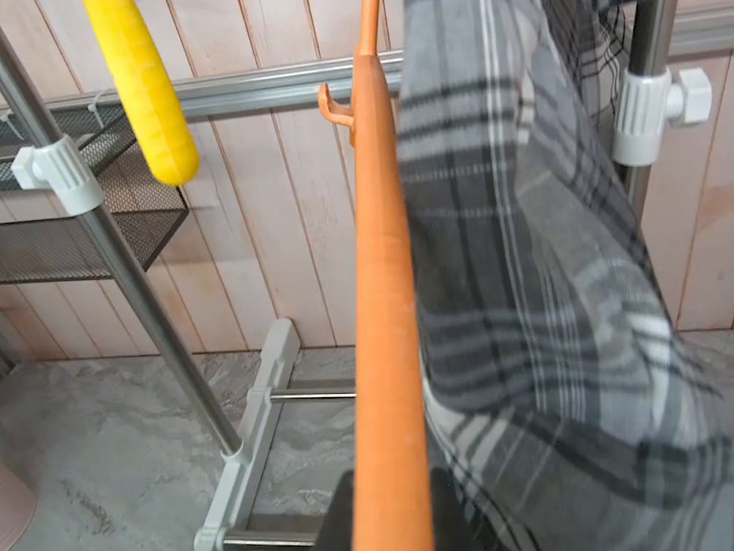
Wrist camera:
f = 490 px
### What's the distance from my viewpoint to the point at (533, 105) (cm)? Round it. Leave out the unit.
11

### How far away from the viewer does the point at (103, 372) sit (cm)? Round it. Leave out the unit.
81

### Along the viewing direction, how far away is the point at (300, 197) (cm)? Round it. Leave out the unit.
61

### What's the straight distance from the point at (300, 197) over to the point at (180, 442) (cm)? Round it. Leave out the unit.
34

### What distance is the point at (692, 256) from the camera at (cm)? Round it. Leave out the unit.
54

